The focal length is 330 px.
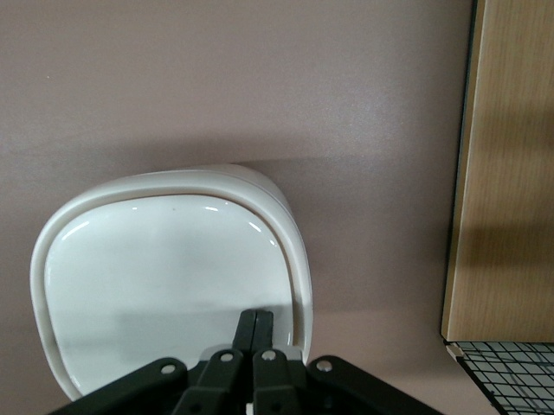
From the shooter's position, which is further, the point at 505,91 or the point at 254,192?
the point at 505,91

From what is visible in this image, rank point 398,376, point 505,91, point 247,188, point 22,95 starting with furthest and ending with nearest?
point 398,376
point 22,95
point 505,91
point 247,188

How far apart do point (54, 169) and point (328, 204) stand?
23.4 cm

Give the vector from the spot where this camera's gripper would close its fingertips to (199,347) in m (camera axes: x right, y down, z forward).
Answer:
(-0.030, 0.015, 0.008)

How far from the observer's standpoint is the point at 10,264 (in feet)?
0.98

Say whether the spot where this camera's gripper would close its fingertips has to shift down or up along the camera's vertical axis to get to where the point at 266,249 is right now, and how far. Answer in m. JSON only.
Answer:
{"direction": "up", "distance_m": 0.034}

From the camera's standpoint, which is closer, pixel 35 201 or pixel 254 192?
pixel 254 192

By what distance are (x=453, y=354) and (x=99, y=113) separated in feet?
1.18

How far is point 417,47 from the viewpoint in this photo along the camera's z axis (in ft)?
0.84

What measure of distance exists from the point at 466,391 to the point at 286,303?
0.28 m

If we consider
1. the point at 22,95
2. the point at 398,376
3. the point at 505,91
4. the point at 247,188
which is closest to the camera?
the point at 247,188

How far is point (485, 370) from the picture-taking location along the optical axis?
26.4 cm

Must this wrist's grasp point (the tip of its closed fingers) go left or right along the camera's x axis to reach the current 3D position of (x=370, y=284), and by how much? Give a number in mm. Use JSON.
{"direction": "right", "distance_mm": 90}

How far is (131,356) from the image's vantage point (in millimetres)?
163

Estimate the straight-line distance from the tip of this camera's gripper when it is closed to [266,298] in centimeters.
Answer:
1.1

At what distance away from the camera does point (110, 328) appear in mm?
160

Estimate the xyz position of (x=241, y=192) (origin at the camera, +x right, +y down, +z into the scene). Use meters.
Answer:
(-0.018, -0.007, 0.153)

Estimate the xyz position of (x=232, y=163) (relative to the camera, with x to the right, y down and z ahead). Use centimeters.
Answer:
(-4.0, -3.7, 27.7)

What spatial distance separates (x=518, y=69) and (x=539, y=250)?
14.6 centimetres

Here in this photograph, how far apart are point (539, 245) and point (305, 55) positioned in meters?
0.25

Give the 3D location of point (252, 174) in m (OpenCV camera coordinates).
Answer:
(-0.021, -0.024, 0.241)

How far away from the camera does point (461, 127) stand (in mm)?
266

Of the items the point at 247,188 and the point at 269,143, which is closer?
the point at 247,188

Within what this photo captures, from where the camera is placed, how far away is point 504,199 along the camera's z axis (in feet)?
0.86

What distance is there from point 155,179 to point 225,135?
126 mm

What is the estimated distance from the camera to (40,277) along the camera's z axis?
6.10 inches

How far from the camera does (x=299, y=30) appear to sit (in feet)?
0.84
